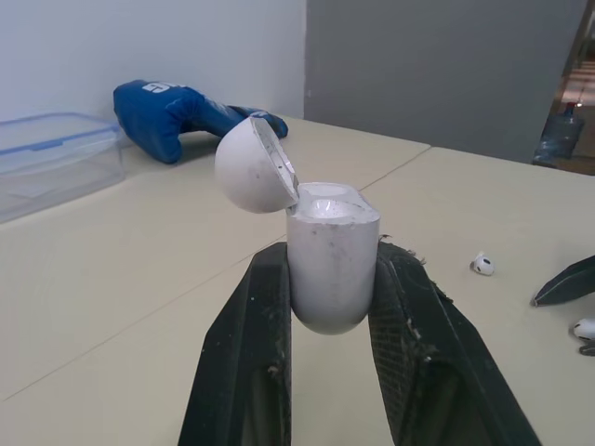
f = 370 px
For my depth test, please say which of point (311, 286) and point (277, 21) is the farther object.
Point (277, 21)
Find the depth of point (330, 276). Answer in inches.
2.9 inches
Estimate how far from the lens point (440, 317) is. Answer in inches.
2.5 inches
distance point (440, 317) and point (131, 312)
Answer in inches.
10.0 inches
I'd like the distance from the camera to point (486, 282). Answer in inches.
11.8 inches
